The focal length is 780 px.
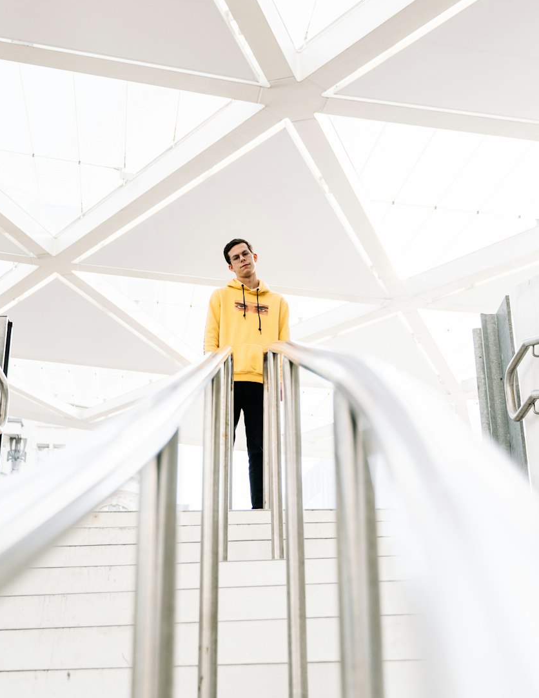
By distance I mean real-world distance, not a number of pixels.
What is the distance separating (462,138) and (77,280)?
25.1 ft

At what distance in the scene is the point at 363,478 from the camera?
112 cm

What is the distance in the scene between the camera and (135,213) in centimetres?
1209

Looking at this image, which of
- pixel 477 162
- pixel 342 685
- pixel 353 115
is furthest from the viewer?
pixel 477 162

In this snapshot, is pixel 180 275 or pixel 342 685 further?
pixel 180 275

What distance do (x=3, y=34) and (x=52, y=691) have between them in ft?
24.4

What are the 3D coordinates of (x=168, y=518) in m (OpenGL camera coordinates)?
(-0.14, -0.23, -1.06)

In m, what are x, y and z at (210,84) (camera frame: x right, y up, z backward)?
(-0.69, 3.08, -9.01)

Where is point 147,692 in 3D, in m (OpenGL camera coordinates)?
(-0.16, -0.44, -1.00)

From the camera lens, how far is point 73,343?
18259mm

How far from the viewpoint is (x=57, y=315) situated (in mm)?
16670

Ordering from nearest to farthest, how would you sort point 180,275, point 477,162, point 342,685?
point 342,685
point 477,162
point 180,275

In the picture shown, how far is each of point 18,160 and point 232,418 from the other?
8.40m

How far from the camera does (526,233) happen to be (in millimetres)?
12834

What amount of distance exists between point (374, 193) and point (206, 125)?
2916 mm

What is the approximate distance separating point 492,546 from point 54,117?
11144 millimetres

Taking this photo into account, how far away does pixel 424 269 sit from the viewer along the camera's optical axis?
14181mm

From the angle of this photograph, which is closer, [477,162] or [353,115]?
[353,115]

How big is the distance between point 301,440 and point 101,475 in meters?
2.03

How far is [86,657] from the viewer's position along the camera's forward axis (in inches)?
109

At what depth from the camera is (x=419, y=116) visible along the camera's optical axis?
9.64m

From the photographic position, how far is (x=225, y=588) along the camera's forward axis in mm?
3145
